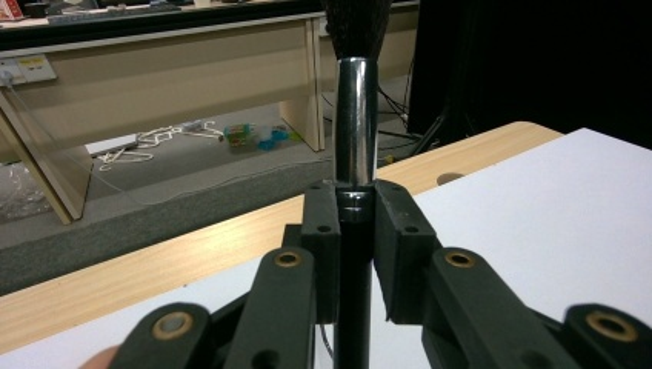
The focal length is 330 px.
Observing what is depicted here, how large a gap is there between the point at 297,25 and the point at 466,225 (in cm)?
131.3

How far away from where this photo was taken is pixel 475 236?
336mm

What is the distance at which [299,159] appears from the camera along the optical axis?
1.791 metres

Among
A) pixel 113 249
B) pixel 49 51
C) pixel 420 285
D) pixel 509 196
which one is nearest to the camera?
pixel 420 285

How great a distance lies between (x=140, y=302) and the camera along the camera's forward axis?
31.4 centimetres

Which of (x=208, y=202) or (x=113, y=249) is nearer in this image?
(x=113, y=249)

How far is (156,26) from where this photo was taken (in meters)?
0.823

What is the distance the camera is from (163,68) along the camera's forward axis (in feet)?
4.238

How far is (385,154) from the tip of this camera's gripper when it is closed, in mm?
1691

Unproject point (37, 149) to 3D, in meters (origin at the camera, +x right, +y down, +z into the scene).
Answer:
(-1.102, -0.134, 1.265)

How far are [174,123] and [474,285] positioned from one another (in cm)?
154.6

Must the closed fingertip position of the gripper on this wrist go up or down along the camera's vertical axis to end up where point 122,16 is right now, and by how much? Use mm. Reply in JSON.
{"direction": "up", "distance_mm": 413}

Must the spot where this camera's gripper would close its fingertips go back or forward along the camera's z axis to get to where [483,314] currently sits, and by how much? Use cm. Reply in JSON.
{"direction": "back", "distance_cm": 6.0}

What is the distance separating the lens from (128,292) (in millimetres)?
323

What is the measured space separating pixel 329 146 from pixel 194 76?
79.7cm

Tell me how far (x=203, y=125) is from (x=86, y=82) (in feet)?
3.190

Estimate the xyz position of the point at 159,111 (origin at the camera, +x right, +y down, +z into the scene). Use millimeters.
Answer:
(-687, -302, 1369)

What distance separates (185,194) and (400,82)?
4.669ft

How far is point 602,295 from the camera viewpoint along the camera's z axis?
0.273 meters

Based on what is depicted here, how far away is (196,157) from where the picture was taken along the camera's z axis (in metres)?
1.869

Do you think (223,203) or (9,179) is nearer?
(223,203)

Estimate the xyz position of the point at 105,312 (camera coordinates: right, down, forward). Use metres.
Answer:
(-0.204, 0.118, 0.306)

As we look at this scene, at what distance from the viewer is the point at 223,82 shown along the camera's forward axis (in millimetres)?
1413

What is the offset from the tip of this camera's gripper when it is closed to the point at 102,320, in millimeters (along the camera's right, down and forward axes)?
(-196, 106, 163)

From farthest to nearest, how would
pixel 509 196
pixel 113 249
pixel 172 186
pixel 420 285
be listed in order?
pixel 172 186 → pixel 113 249 → pixel 509 196 → pixel 420 285

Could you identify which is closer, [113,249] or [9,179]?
[113,249]

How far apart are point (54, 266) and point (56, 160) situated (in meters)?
0.458
